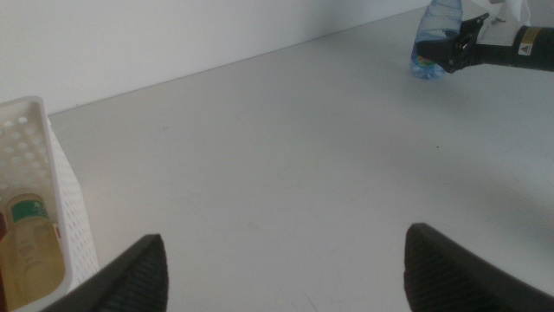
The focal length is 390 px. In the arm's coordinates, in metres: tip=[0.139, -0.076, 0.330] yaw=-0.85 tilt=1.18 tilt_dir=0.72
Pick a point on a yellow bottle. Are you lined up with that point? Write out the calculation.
Yellow bottle: pixel (31, 256)
Where the gripper would land if lowered vertically: below the image
Gap right in the image ≈ -0.243 m
Gap up in the image ≈ 0.142 m
Image right, in the arm's axes = (cos(yaw), sin(yaw)) = (cos(-0.85), sin(-0.85)) = (0.660, -0.751)
Image up, in the arm's axes = (-sin(yaw), cos(yaw)) = (0.751, 0.660)
Move = gap right × image right + gap up × image up = -0.243 × (0.660, -0.751) + 0.142 × (0.751, 0.660) = (-0.054, 0.276) m
Goal = tip + move = (0.139, -0.076) + (-0.054, 0.276) = (0.085, 0.200) m
Distance to move = √((-0.054)² + 0.276²) = 0.281 m
Lined up (within 0.02 m)? 0.281 ≥ 0.02, so no
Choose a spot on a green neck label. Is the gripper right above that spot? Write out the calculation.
Green neck label: pixel (28, 208)
Where the gripper would land if lowered vertically: below the image
Gap right in the image ≈ -0.280 m
Gap up in the image ≈ 0.210 m
Image right, in the arm's axes = (cos(yaw), sin(yaw)) = (cos(-0.85), sin(-0.85)) = (0.660, -0.751)
Image up, in the arm's axes = (-sin(yaw), cos(yaw)) = (0.751, 0.660)
Move = gap right × image right + gap up × image up = -0.280 × (0.660, -0.751) + 0.210 × (0.751, 0.660) = (-0.027, 0.349) m
Goal = tip + move = (0.139, -0.076) + (-0.027, 0.349) = (0.112, 0.273) m
Distance to move = √((-0.027)² + 0.349²) = 0.350 m
Lined up (within 0.02 m)? 0.350 ≥ 0.02, so no
